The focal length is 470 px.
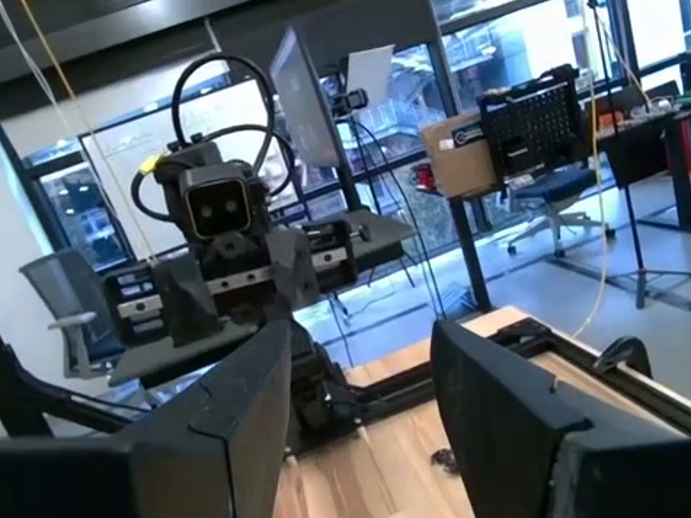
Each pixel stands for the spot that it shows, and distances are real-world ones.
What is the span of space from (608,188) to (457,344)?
3.931 m

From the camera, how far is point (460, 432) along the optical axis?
8.9cm

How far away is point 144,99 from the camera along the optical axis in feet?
10.473

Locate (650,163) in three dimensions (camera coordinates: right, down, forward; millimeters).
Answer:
(2009, -628, 3172)

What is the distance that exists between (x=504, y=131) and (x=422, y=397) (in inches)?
70.91

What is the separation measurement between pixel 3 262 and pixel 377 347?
8.337 feet

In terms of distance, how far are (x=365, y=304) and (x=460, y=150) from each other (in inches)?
58.08

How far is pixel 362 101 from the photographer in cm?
139.1

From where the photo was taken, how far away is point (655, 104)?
2726 millimetres

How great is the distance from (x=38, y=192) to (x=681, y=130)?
416.5 centimetres

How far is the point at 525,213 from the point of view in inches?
137.82

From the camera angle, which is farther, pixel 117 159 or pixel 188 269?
pixel 117 159

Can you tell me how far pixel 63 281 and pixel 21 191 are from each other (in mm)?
1064

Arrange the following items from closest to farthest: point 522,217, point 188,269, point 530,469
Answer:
point 530,469 → point 188,269 → point 522,217

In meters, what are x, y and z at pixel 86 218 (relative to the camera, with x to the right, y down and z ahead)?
(-1.883, -0.291, 3.317)

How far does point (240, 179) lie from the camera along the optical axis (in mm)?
351

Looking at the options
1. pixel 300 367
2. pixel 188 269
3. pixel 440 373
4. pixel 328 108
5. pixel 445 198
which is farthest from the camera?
pixel 445 198

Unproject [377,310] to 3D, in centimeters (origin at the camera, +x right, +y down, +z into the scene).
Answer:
(21.6, 35.4, 325.3)

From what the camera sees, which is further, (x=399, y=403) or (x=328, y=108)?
(x=328, y=108)

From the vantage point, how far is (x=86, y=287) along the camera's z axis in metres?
2.753

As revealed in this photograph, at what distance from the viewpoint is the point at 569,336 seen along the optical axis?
0.713m

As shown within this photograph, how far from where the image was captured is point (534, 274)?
3.079 meters
